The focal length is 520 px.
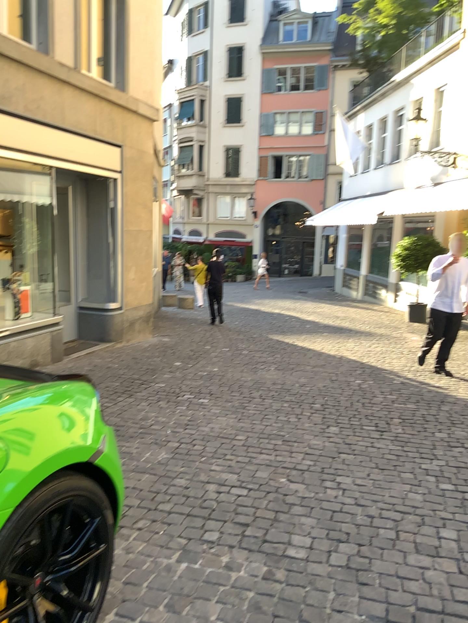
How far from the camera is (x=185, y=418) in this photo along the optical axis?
4.32m

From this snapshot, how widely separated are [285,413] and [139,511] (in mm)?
1969

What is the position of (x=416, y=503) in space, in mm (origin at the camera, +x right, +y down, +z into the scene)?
(1066, 1157, 3016)

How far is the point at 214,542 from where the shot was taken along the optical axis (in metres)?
2.56

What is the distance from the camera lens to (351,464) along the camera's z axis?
3.65 m

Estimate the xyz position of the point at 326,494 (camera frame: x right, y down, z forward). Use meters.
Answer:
(0.57, 1.15, 3.16)

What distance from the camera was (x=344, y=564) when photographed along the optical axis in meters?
2.41

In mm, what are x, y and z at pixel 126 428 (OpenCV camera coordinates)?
(-830, 968, 4062)

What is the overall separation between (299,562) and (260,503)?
0.60 metres

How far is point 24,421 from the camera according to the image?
1.56 m

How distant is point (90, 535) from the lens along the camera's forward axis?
74.8 inches

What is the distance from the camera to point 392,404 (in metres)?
4.86

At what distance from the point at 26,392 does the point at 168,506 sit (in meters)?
1.43

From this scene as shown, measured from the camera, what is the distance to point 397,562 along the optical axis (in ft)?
7.99

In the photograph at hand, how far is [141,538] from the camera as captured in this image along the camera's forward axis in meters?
2.59
